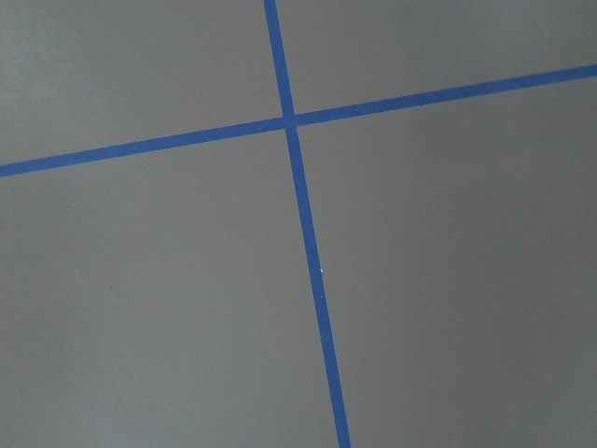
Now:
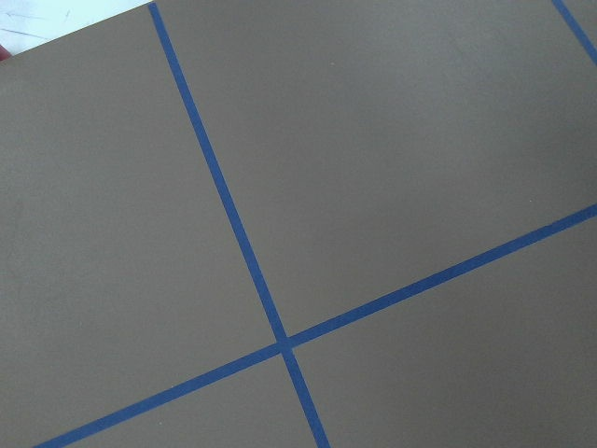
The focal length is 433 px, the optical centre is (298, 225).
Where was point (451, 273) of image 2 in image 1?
[482, 89]
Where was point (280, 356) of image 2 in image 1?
[283, 130]
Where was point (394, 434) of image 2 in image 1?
[377, 229]
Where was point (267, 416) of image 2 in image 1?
[257, 185]
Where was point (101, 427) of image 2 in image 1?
[88, 159]
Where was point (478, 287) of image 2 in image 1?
[504, 110]
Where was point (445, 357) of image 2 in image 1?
[449, 170]
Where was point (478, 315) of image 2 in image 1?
[496, 137]
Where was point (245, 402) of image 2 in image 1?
[239, 167]
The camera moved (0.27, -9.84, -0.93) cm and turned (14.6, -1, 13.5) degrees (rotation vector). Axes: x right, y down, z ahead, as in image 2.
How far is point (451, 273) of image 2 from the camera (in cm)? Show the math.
Same point in image 1: (482, 89)
Lens distortion: small
Without the rotation = (482, 89) rotated by (-14.6, 1, -13.5) degrees = (458, 165)
Parallax in y = 165 - 273 = -108 px
Pixels from centre = 165 - 225 = -60 px
Depth = (focal length * move down - pixels from centre * move ahead) / parallax = (433 * (-9.84) - (-60) * (-0.93)) / (-108) = (-4260.72 - 55.8) / (-108) = -4316.52 / (-108) = 40.0 cm
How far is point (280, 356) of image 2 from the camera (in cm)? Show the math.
Same point in image 1: (283, 130)
Lens distortion: small
Without the rotation = (283, 130) rotated by (-14.6, 1, -13.5) degrees = (282, 246)
Parallax in y = 246 - 356 = -110 px
Pixels from centre = 246 - 225 = 21 px
Depth = (focal length * move down - pixels from centre * move ahead) / parallax = (433 * (-9.84) - 21 * (-0.93)) / (-110) = (-4260.72 - (-19.53)) / (-110) = -4241.19 / (-110) = 38.6 cm
